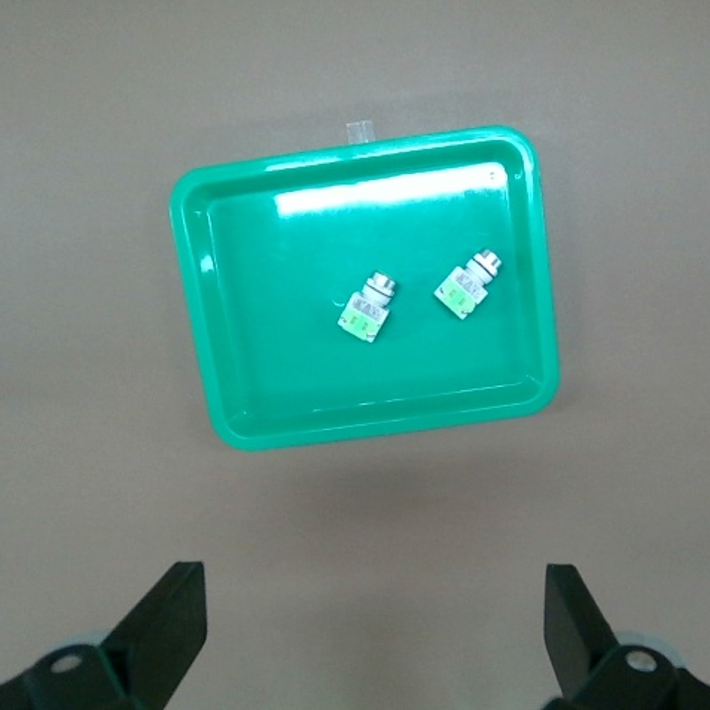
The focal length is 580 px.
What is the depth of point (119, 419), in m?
0.575
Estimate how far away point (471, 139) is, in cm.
50.2
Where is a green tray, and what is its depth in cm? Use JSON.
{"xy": [279, 234], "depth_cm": 54.3}
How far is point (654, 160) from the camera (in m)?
0.532
